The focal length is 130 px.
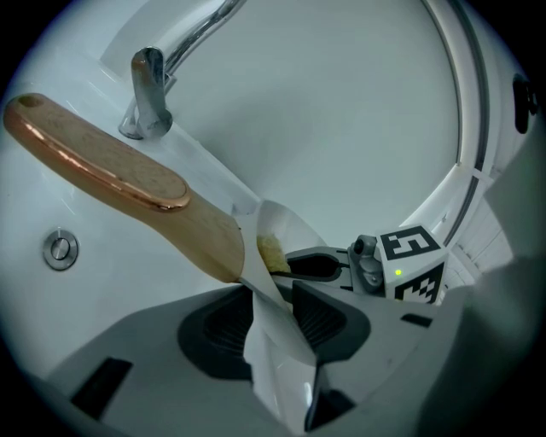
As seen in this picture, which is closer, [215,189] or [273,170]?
[215,189]

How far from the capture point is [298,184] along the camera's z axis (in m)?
0.44

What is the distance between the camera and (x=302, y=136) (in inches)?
13.68

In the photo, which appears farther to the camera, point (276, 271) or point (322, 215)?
point (322, 215)

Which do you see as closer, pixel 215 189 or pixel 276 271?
pixel 276 271

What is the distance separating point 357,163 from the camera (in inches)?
16.81

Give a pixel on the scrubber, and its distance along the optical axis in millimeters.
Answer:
(272, 252), 152 millimeters

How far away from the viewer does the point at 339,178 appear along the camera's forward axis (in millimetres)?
454

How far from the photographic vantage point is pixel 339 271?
0.434 ft

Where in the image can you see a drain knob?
(60, 248)

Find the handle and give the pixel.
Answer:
[129,178]

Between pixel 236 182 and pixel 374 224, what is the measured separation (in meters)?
0.84

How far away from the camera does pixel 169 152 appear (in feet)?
0.56

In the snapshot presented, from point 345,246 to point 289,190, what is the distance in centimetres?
55.9

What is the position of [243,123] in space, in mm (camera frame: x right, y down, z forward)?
(-80, -260, 300)

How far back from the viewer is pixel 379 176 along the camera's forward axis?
47.9 centimetres

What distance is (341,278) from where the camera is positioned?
12.2 cm

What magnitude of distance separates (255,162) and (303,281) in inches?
13.74

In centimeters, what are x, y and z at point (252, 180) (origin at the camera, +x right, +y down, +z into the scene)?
(-6.7, -12.2, 39.9)

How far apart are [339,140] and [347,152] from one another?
0.06m
